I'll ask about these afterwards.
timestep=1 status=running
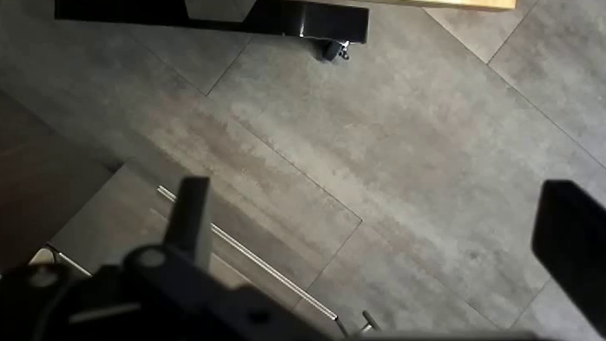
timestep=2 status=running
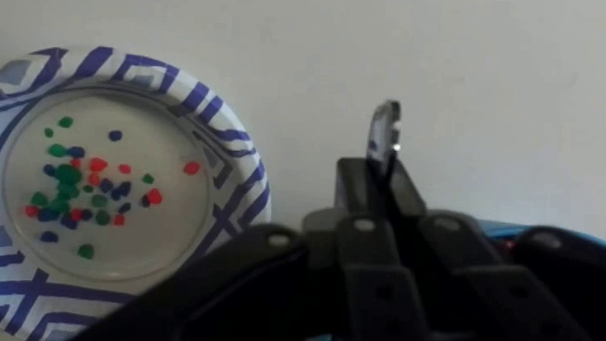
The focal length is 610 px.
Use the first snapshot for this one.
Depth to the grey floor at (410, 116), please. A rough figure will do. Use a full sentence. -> Looking through the camera, the grey floor at (410, 116) is about 142 cm away.
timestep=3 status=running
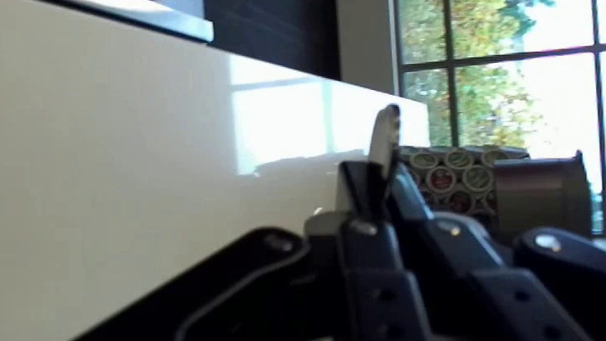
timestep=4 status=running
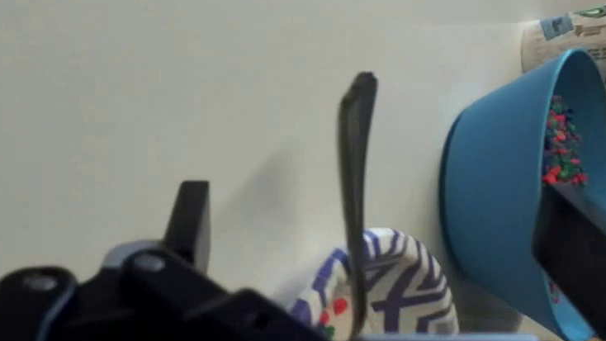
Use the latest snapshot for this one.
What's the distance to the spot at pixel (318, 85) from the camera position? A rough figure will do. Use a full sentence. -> Seen from the camera, the spot at pixel (318, 85) lies at a depth of 27 cm.
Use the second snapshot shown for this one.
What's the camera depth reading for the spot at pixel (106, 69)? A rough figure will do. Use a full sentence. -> Looking through the camera, the spot at pixel (106, 69) is about 23 cm away.
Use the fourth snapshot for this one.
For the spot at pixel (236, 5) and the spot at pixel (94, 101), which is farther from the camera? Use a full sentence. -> Of the spot at pixel (236, 5) and the spot at pixel (94, 101), the more distant from the viewpoint is the spot at pixel (236, 5).
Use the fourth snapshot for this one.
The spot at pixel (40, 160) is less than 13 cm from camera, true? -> No
